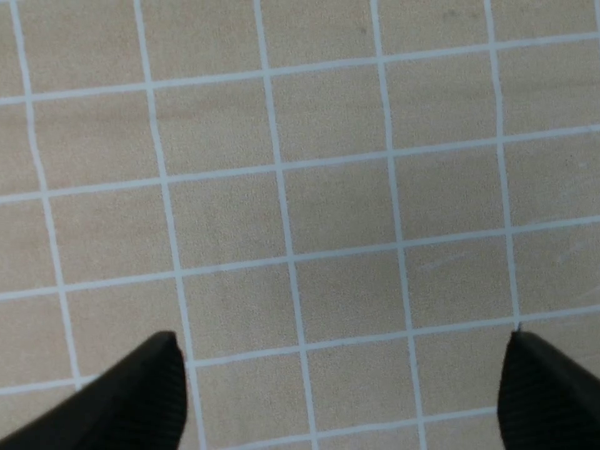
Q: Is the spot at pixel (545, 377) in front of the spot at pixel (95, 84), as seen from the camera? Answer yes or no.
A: yes
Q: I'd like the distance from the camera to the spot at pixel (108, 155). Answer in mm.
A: roughly 237 mm
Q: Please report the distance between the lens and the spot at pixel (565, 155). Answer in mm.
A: roughly 239 mm
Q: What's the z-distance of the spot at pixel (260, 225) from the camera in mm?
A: roughly 240 mm
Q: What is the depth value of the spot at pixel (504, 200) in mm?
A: roughly 240 mm
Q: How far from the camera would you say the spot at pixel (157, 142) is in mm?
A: roughly 237 mm
